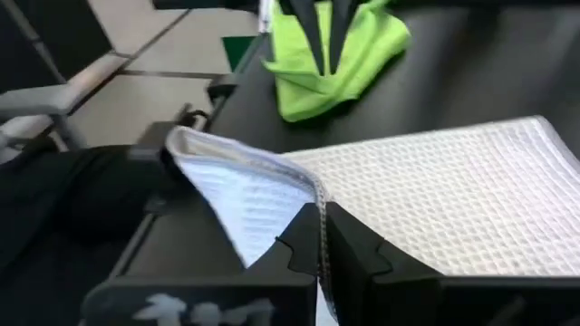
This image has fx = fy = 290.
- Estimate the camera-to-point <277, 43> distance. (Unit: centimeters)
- around 40.4 cm
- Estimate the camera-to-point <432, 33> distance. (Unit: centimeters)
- around 41.4 cm
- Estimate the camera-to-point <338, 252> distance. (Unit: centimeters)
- around 7.9 cm
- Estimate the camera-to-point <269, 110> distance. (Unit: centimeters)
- around 32.8 cm
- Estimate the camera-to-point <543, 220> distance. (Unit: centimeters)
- around 21.3 cm
